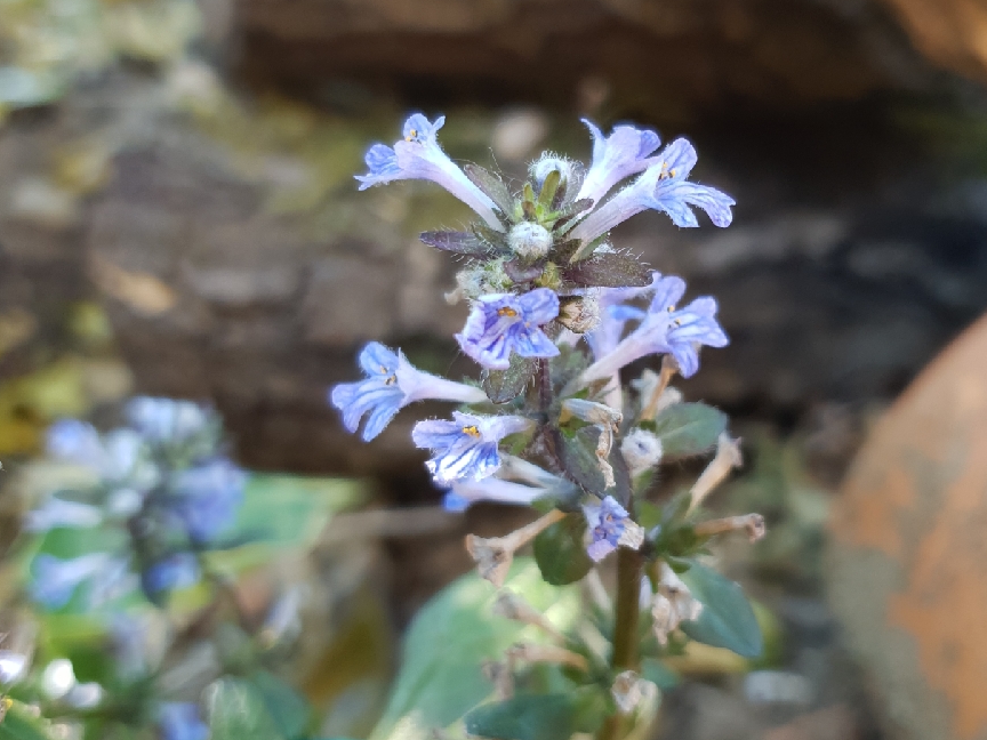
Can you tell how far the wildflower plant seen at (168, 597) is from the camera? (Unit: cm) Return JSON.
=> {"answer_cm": 21.2}
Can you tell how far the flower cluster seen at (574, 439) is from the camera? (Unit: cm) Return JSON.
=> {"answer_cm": 14.1}
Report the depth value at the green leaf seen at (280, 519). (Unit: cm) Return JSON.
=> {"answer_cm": 25.2}
